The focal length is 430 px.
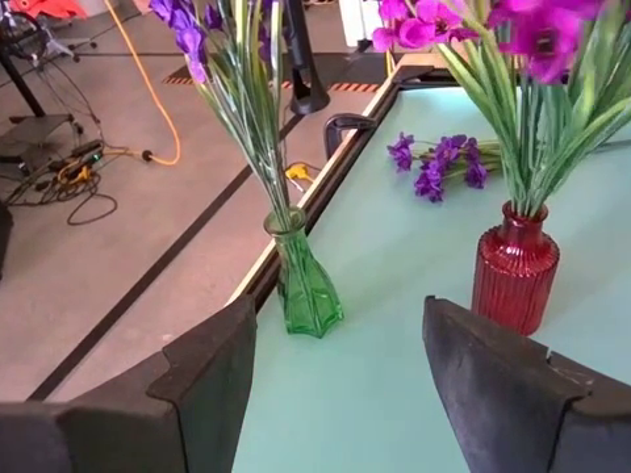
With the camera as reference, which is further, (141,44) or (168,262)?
(141,44)

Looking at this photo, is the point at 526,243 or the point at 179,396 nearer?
the point at 179,396

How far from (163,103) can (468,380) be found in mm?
3302

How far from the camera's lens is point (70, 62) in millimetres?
4029

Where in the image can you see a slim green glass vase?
(306, 283)

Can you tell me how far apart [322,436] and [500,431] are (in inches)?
11.76

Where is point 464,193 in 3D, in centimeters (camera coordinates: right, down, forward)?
(18.0, -5.2, 52.0)

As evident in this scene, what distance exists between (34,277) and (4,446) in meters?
2.237

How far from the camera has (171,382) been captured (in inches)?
2.45

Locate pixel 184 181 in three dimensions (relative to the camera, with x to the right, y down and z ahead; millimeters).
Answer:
(-691, -287, 2228)

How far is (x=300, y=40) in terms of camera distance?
2348 mm

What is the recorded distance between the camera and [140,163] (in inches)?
96.92

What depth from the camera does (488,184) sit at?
1.719 feet

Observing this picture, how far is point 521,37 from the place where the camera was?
191 mm

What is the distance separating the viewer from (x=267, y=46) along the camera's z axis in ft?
0.987

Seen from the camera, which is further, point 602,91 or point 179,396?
point 602,91

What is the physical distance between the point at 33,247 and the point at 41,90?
2158 millimetres

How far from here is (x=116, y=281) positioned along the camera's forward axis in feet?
5.770
